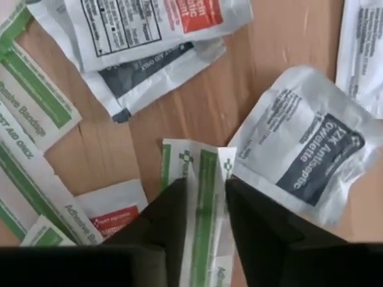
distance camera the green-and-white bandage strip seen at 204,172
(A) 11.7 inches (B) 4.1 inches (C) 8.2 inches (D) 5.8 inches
(B)
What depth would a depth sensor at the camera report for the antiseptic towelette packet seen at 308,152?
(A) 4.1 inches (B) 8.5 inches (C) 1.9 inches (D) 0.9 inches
(A)
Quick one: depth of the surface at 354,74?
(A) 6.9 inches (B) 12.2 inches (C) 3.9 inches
(C)
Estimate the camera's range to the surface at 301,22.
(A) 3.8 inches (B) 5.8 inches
(A)
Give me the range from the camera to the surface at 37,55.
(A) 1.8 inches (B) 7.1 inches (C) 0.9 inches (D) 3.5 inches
(D)
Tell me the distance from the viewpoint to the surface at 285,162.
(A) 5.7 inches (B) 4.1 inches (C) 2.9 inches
(B)
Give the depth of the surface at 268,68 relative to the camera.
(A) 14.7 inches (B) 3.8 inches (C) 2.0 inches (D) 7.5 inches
(B)
